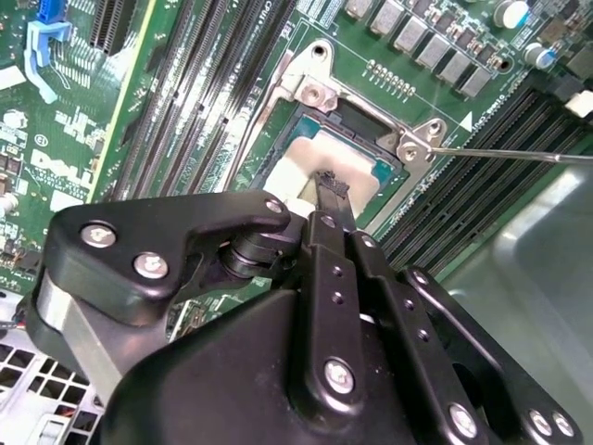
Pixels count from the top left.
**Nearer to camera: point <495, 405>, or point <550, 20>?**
point <495, 405>

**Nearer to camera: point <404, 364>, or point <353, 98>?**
point <404, 364>

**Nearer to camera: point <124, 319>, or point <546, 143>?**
point <124, 319>

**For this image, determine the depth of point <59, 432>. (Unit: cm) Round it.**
21

